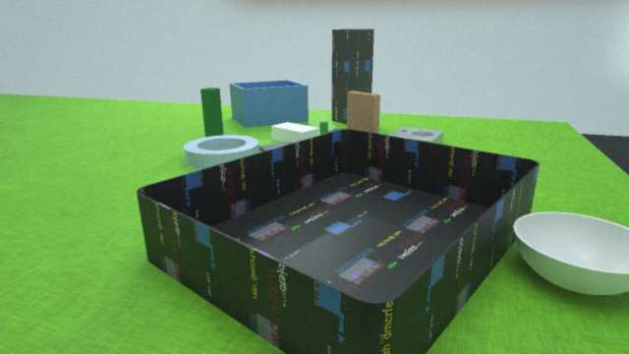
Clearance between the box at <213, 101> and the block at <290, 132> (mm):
93 mm
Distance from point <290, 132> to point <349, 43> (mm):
240 mm
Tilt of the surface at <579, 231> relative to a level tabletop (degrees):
64 deg
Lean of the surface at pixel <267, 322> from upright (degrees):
0 deg
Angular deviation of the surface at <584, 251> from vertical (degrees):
48 deg
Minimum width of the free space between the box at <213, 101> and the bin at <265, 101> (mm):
89 mm
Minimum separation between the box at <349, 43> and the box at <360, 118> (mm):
95 mm
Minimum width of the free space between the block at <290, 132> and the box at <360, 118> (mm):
57 mm
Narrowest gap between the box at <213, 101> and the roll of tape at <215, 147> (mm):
58 mm
